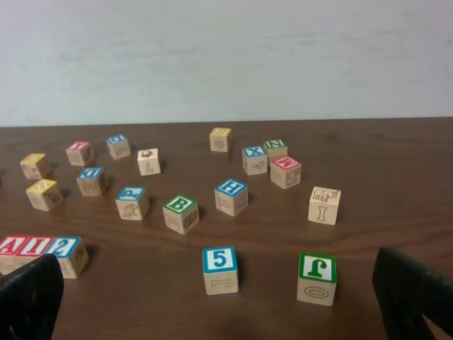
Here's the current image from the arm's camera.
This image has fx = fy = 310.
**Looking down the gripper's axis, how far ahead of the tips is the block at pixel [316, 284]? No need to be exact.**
about 12 centimetres

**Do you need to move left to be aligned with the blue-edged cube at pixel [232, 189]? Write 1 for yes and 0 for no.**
0

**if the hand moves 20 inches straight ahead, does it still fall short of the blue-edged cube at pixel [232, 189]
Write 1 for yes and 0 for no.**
0

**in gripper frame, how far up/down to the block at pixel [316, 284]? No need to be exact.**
12 centimetres down

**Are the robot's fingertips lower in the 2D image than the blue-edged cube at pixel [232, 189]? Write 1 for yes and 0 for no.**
1

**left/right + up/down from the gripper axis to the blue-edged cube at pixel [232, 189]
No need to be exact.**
2 centimetres to the right; 10 centimetres down

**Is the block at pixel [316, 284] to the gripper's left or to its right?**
right

